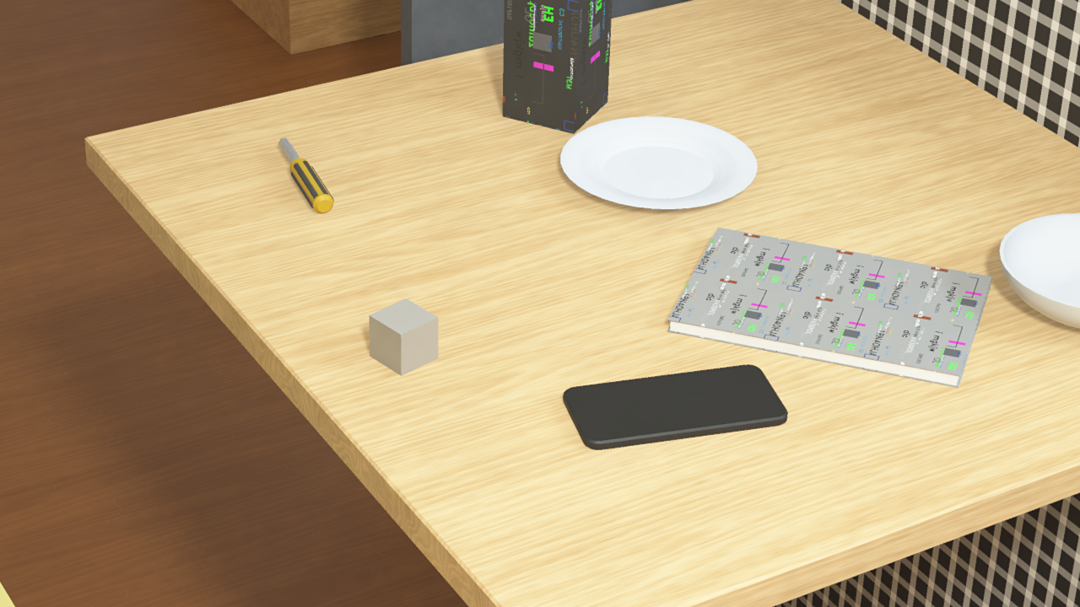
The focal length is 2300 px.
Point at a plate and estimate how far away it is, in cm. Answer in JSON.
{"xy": [658, 163], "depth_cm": 197.8}
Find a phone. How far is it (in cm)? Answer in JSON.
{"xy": [673, 406], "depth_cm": 165.2}
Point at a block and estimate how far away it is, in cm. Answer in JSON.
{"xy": [403, 336], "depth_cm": 167.7}
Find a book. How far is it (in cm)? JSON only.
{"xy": [834, 306], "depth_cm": 177.0}
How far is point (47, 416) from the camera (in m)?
3.269
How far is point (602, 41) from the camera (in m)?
2.034
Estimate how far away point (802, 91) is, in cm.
211.3
